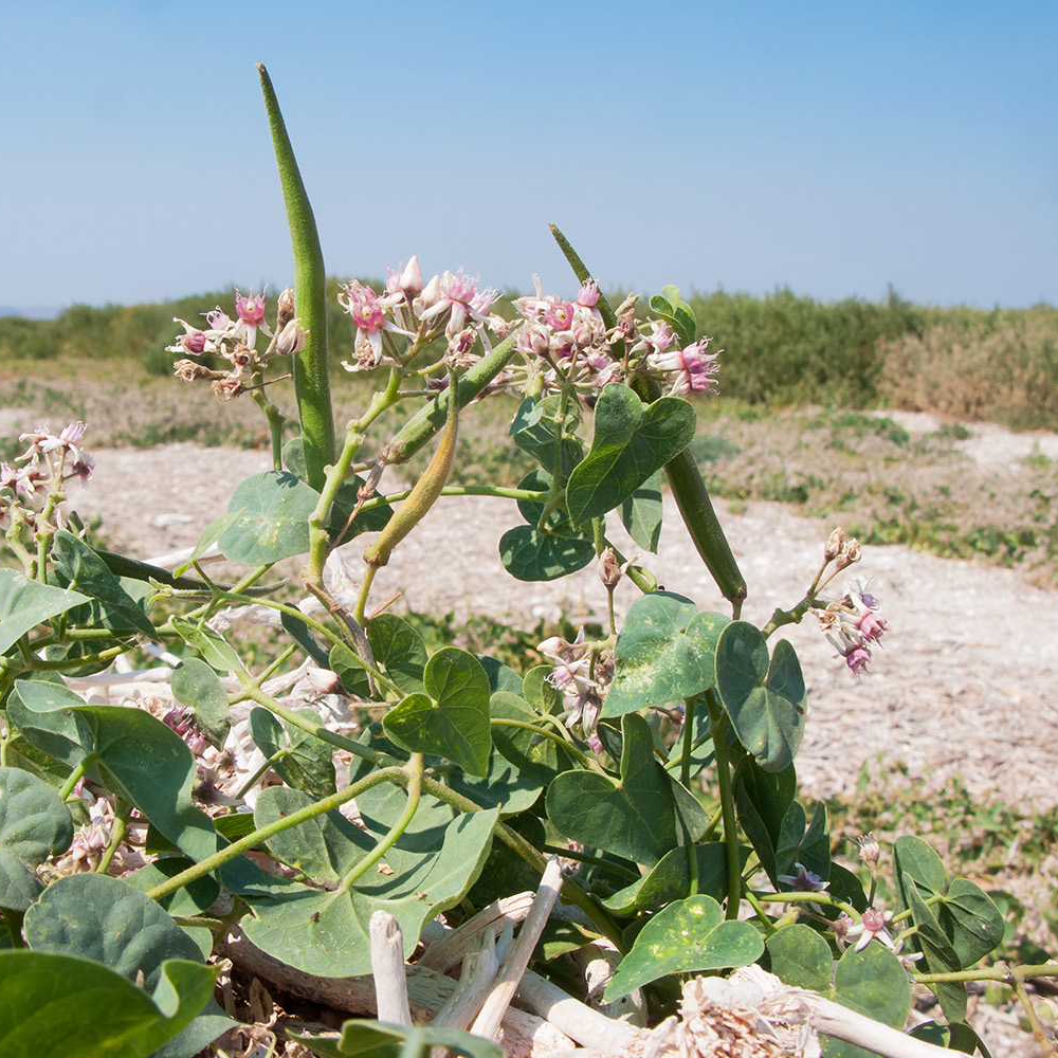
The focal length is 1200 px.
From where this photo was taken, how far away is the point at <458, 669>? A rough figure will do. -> The point at <458, 669> is at a depth of 24 cm.
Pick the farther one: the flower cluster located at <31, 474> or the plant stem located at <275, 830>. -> Of the flower cluster located at <31, 474> and the plant stem located at <275, 830>, the more remote from the camera is the flower cluster.
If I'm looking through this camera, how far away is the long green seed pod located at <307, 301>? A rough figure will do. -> The range from the camera to the long green seed pod located at <307, 301> is 27 cm.
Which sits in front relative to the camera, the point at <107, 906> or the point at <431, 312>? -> Checking the point at <107, 906> against the point at <431, 312>, the one with less depth is the point at <107, 906>.
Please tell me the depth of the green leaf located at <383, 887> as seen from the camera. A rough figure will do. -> The green leaf located at <383, 887> has a depth from the camera of 25 cm.
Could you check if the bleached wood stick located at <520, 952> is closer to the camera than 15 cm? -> Nope
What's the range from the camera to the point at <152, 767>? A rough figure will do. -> Judging by eye, the point at <152, 767> is 24 cm from the camera.
